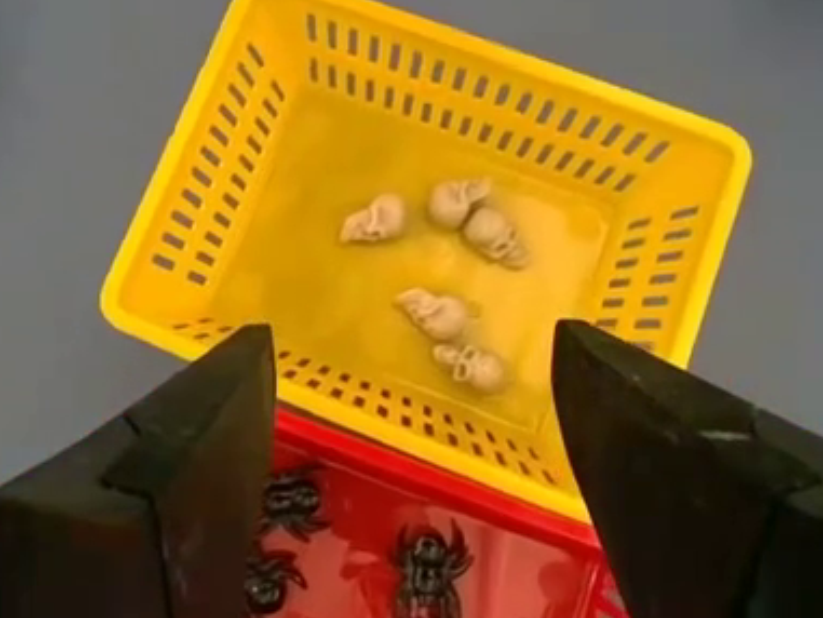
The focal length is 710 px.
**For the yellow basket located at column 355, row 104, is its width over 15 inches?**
Nope

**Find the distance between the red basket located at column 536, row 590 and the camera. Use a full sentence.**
The camera's distance to the red basket located at column 536, row 590 comes out to 8.9 inches.

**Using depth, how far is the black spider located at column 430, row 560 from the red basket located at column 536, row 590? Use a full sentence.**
The black spider located at column 430, row 560 and the red basket located at column 536, row 590 are 1.4 inches apart.

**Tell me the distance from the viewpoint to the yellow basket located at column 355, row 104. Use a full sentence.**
In camera coordinates, the yellow basket located at column 355, row 104 has a depth of 9.9 inches.

